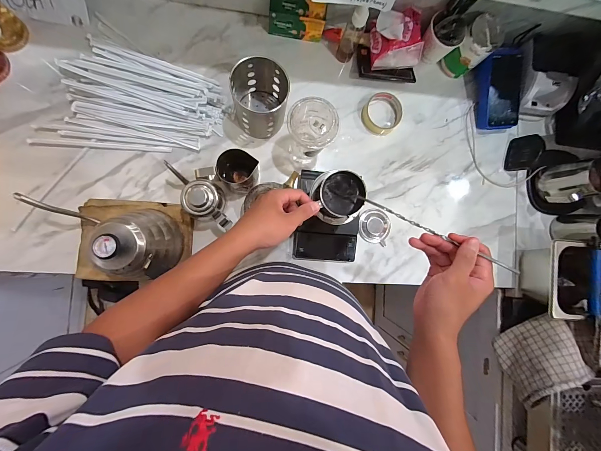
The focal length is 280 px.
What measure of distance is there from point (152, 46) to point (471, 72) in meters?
0.701

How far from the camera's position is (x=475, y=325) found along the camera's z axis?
2.398 ft

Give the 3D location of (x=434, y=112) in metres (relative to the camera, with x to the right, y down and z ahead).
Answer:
(0.307, -0.259, 0.634)

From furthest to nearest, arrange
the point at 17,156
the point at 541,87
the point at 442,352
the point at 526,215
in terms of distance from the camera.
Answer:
the point at 526,215
the point at 541,87
the point at 17,156
the point at 442,352

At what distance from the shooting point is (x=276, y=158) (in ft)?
1.951

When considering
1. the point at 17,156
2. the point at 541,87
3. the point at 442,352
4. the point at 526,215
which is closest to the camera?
the point at 442,352

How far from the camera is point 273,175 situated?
0.597 metres

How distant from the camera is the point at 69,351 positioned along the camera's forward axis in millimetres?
281

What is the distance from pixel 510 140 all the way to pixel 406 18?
37.1cm

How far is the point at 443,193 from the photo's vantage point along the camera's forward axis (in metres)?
0.633

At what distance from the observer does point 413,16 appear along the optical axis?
550 millimetres

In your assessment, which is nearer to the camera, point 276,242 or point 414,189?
point 276,242

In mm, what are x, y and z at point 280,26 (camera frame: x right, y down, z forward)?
(-42, -412, 571)

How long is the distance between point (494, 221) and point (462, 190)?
106 millimetres

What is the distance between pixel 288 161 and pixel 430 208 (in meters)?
0.338

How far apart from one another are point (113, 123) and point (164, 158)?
0.365 ft

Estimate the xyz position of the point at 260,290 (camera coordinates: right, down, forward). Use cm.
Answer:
(-4.8, 7.7, 33.0)

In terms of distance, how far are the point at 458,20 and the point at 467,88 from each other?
0.537 ft

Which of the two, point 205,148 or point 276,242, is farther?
point 205,148

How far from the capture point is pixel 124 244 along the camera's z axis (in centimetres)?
42.3

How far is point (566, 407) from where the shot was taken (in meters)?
0.546

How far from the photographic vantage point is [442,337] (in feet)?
1.090

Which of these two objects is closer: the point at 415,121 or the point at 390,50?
the point at 390,50
